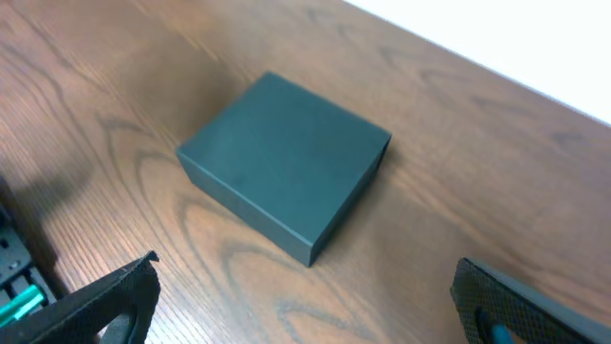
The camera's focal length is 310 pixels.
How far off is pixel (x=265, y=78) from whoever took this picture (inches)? 17.3 in
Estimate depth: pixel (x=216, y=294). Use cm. 36.2 cm
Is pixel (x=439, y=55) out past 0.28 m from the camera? yes
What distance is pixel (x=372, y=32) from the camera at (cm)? 64.0 cm
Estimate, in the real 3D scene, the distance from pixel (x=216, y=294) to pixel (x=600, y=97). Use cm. 67.2 cm
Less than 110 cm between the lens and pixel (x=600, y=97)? yes
